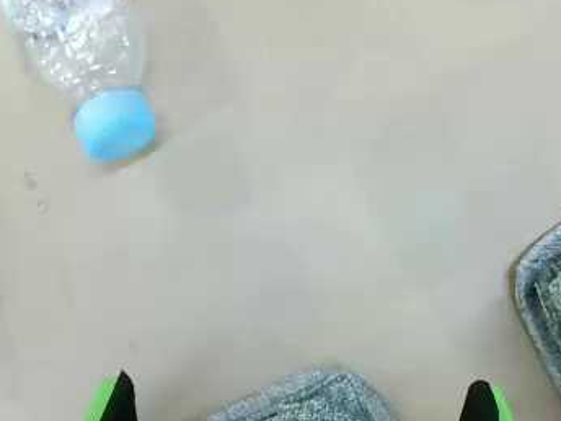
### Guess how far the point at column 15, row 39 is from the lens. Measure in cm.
27.7

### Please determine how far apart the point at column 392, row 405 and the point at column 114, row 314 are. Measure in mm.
125

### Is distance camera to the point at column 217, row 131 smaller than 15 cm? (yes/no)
no

